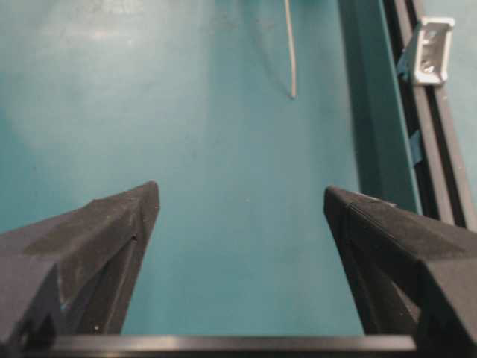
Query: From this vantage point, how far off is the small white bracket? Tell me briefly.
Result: About 11.3in from the camera.
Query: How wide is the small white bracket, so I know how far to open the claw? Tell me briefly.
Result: Maybe 1.0in.
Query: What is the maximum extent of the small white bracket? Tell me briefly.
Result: Somewhere around 1.5in.
